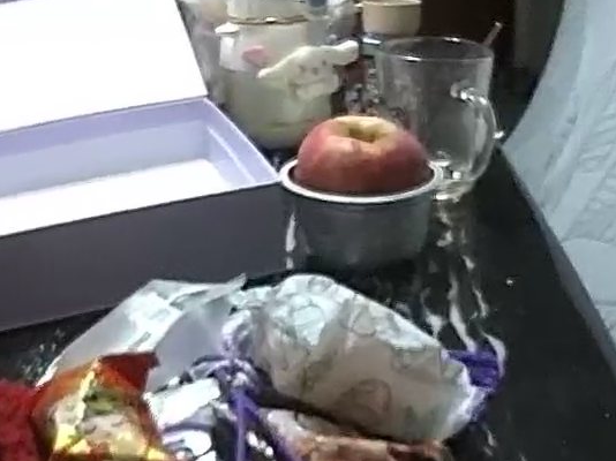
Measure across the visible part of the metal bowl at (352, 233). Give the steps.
Real size ~ 7.9 cm
Opposite edges: (296, 215), (432, 217)
Size in the image = sqrt((432 - 296)**2 + (217 - 215)**2) = 136 px
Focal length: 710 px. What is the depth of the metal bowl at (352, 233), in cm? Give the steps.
Distance from the camera = focal length * real size / size in the image = 710 * 7.9 / 136 = 41.2 cm
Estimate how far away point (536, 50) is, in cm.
377.7
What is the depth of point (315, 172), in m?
0.396
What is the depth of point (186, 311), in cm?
28.4
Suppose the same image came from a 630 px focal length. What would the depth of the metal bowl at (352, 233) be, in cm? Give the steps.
Distance from the camera = focal length * real size / size in the image = 630 * 7.9 / 136 = 36.6 cm
